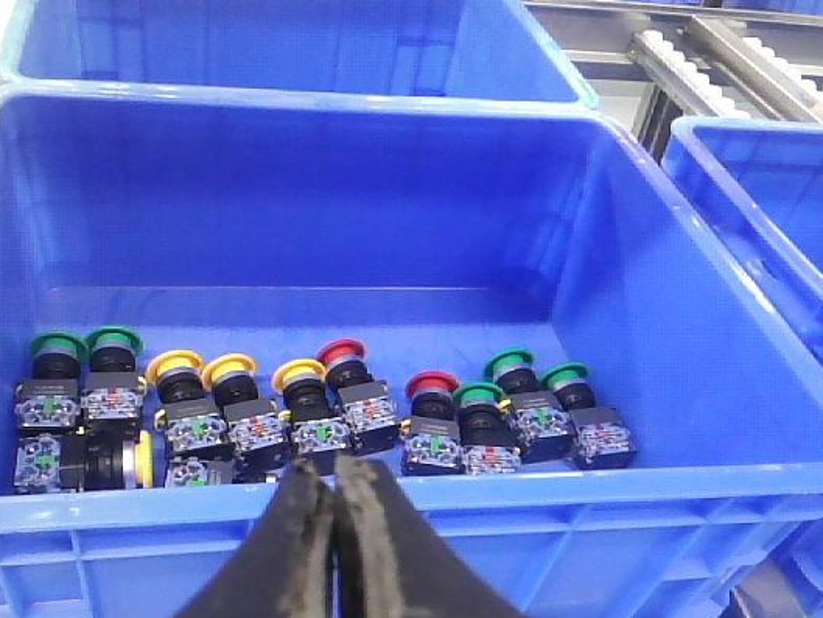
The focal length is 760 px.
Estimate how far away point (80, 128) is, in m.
0.491
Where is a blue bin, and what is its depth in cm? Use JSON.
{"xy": [369, 47], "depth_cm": 78.1}
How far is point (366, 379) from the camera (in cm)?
52.0
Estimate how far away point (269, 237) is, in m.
0.572
